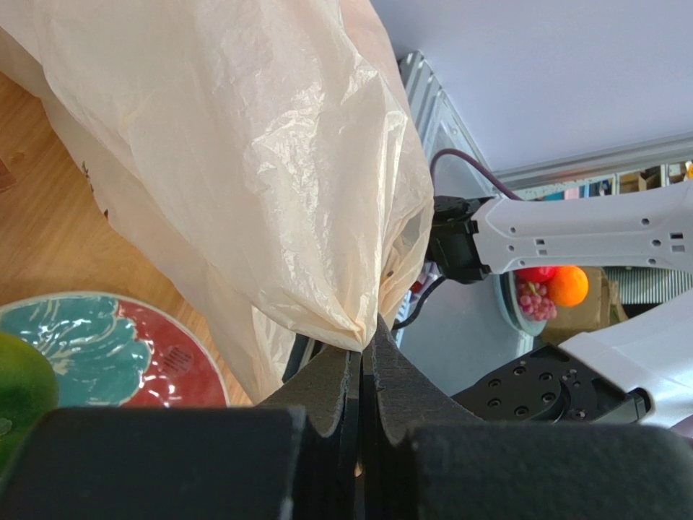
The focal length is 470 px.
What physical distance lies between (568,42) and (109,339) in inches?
25.28

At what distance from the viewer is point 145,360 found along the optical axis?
0.33m

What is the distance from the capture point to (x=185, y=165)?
128mm

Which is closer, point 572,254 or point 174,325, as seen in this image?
point 174,325

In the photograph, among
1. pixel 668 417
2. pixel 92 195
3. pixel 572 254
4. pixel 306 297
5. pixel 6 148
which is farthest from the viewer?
pixel 572 254

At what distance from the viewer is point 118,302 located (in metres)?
0.31

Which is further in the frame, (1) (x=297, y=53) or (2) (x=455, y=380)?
(2) (x=455, y=380)

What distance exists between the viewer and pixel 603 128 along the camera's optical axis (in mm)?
710

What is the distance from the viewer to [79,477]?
0.104 ft

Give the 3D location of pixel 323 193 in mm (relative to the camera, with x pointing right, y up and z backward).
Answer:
(-6, 18, -124)

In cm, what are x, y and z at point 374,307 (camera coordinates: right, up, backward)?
(0.7, -1.2, -11.8)

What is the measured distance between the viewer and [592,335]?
0.753 ft

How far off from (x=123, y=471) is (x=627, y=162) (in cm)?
84.7

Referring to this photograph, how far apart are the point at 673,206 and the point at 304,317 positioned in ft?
1.07

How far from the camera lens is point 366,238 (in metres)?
0.12

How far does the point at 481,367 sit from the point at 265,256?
72.1 centimetres

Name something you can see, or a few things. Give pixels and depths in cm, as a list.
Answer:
- translucent pinkish plastic bag (243, 141): 12.0 cm

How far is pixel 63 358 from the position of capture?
0.29 metres
